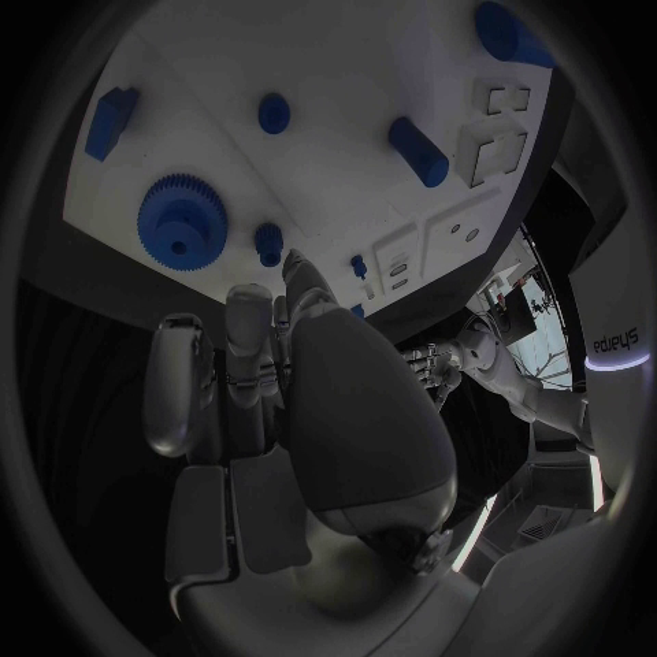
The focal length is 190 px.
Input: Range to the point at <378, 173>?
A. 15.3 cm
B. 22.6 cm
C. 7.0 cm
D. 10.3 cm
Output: D. 10.3 cm
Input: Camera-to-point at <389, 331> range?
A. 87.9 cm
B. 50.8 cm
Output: B. 50.8 cm
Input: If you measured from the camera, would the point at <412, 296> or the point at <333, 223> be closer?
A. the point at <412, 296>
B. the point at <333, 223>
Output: B. the point at <333, 223>
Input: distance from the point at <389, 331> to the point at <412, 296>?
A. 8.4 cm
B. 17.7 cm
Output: B. 17.7 cm
